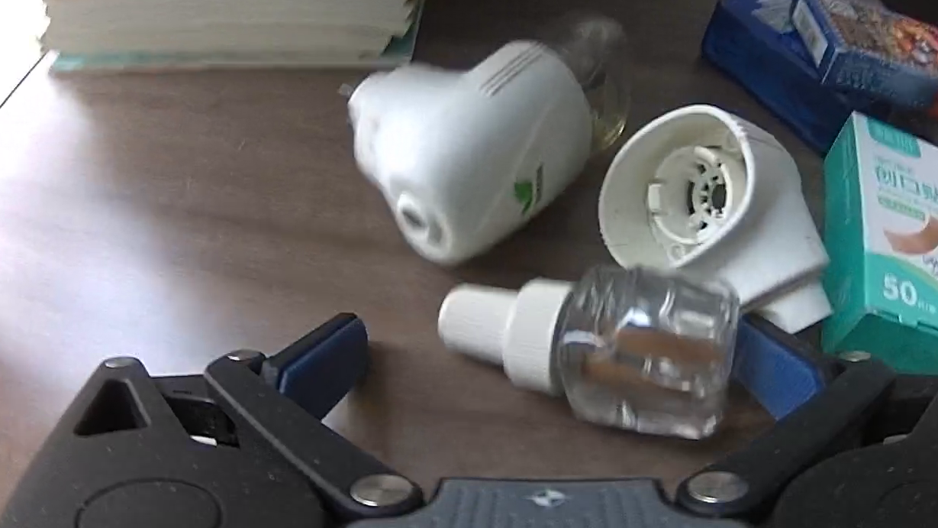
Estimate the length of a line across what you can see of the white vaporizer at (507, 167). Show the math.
Actual size ≈ 4.8 cm
Opposite edges: (480, 62), (523, 225)
Size in the image = √((523 − 480)² + (225 − 62)²) = 169 px
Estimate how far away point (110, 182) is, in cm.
17.4
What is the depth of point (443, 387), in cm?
14.5
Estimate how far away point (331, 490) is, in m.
0.060
